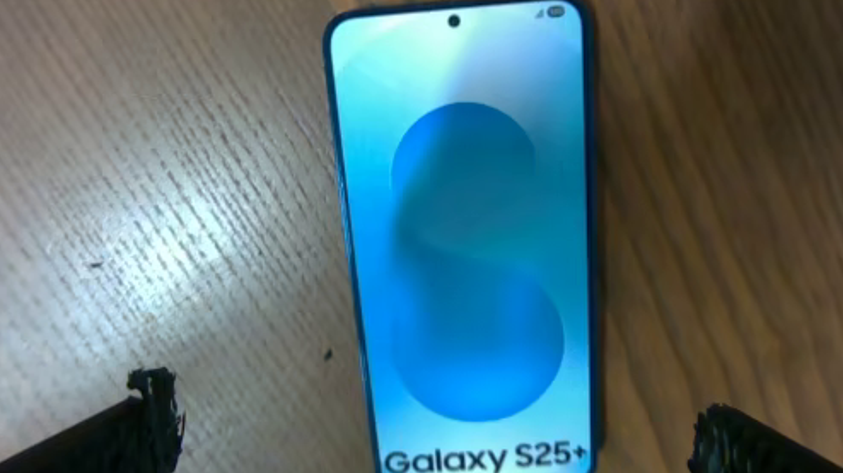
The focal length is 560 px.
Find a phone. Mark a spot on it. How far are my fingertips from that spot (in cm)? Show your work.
Where the fingertips would meet: pixel (428, 434), depth ≈ 9.5 cm
Phone: pixel (458, 75), depth ≈ 16.3 cm
Ahead = object depth − fingertip depth = 16.3 − 9.5 = 6.8 cm
Right of the fingertips ≈ 0.8 cm
Down from the fingertips ≈ -8.1 cm
Straight-line distance = √(ahead² + right² + down²) = √(6.8² + 0.8² + (-8.1)²) = 10.6 cm
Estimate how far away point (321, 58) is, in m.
0.165
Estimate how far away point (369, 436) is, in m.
0.191
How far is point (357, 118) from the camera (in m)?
0.162
